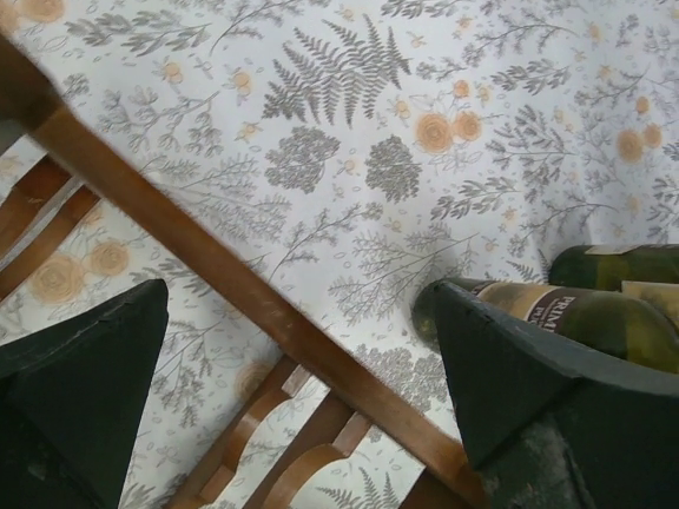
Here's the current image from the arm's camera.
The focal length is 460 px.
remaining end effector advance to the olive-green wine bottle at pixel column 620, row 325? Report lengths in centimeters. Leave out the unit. 4.7
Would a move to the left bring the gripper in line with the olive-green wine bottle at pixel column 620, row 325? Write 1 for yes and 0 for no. 0
